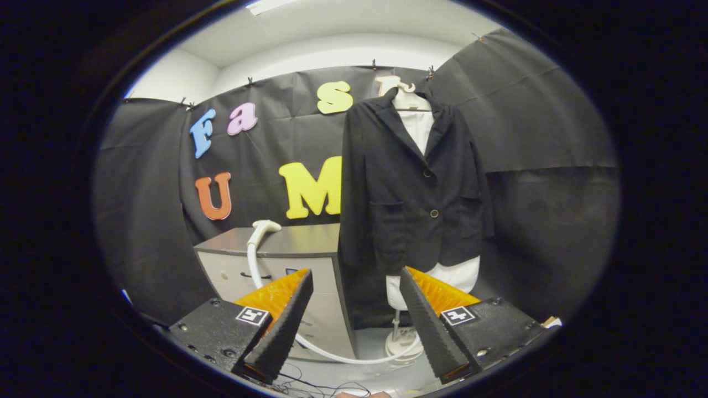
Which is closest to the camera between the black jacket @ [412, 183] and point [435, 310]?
point [435, 310]
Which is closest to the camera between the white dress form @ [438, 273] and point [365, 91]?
white dress form @ [438, 273]
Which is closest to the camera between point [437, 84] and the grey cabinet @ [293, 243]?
grey cabinet @ [293, 243]
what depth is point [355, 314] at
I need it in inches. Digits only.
34.0
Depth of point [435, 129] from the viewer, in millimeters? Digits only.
445
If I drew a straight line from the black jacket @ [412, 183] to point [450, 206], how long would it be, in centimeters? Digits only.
13.7
